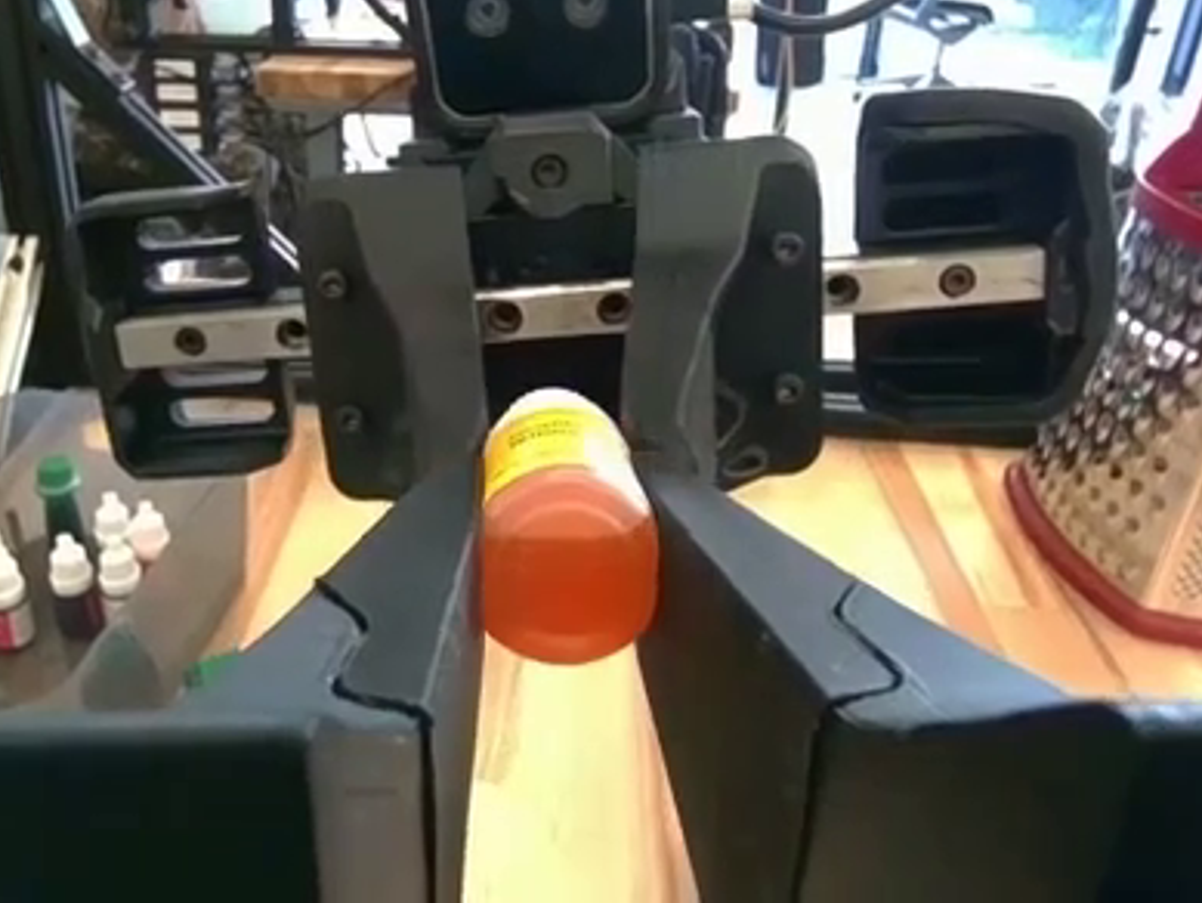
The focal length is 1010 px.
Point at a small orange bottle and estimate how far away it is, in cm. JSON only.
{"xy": [563, 505], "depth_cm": 8.9}
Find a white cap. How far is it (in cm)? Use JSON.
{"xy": [69, 573], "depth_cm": 44.7}
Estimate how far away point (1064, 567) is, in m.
0.508
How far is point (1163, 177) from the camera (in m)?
0.480
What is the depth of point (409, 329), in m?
0.156
